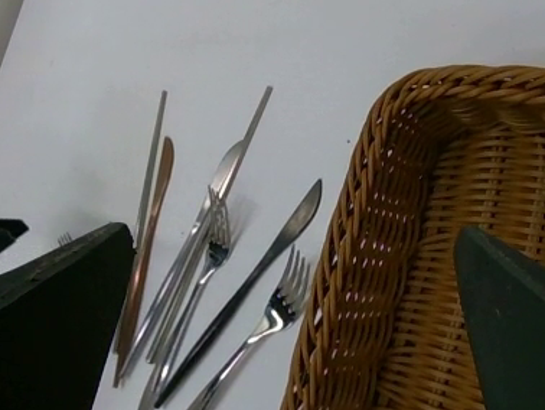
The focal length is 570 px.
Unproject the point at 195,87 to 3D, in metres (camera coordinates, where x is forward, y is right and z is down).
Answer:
(0.497, -0.067, -0.104)

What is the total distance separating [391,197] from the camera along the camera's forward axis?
29.8 centimetres

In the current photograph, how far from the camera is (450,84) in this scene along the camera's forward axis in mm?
260

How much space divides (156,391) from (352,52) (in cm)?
29.1

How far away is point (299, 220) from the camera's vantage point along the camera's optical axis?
0.39 m

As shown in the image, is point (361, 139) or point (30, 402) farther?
point (361, 139)

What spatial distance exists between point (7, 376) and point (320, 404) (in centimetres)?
21.5

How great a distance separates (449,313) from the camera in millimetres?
295

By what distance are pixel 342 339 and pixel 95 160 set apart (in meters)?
0.38

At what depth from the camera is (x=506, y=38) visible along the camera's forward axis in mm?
311

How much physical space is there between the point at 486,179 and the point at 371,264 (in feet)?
0.25

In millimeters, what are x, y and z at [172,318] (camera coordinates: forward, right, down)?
(451, -77, 87)

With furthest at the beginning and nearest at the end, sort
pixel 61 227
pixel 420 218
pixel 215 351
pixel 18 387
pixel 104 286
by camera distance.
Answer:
pixel 61 227 > pixel 215 351 > pixel 420 218 > pixel 104 286 > pixel 18 387

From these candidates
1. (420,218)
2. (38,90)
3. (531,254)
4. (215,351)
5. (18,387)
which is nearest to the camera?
(18,387)

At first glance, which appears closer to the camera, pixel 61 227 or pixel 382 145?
pixel 382 145

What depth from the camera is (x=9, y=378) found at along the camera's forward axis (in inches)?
3.80

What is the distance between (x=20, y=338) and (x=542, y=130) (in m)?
0.25

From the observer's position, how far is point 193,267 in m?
0.45

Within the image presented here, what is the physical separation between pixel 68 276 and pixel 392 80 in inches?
11.25

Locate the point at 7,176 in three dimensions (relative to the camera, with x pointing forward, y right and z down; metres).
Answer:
(0.713, -0.323, -0.036)

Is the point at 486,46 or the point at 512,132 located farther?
the point at 486,46

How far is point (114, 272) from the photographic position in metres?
0.14

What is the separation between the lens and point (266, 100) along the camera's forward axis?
1.416 ft
